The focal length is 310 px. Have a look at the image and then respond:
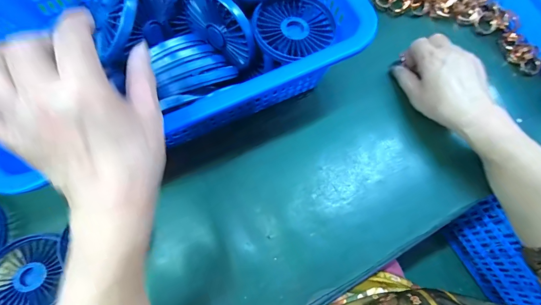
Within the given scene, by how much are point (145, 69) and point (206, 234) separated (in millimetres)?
201

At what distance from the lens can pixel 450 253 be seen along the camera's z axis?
97.5cm

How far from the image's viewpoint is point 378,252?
33.7 centimetres

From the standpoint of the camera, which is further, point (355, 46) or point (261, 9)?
point (261, 9)

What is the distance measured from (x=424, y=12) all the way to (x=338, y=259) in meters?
0.341

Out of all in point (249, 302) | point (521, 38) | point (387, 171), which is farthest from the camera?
point (521, 38)

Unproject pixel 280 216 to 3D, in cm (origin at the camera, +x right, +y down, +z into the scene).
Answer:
(1.1, 7.5, 35.4)

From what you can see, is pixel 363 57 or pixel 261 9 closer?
pixel 261 9

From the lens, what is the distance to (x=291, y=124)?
15.66 inches

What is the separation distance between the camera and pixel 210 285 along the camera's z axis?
332mm

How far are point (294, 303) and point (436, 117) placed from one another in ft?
0.835

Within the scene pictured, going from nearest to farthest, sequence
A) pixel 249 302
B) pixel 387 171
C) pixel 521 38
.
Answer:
pixel 249 302 → pixel 387 171 → pixel 521 38

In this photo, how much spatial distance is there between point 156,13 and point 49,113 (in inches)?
8.44

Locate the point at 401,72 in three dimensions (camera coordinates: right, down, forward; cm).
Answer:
(16.0, -9.7, 37.6)

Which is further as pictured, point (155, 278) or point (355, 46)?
point (155, 278)

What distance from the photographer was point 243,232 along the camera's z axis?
352 mm

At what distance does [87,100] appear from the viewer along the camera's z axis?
0.178 m

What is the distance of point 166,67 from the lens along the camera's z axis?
31.4 cm

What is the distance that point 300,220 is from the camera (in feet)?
1.151

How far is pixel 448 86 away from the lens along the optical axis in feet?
1.035

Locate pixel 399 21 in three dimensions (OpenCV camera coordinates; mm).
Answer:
(178, -179, 428)

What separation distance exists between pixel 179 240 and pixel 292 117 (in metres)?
0.204

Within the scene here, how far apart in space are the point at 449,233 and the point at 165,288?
0.974 m
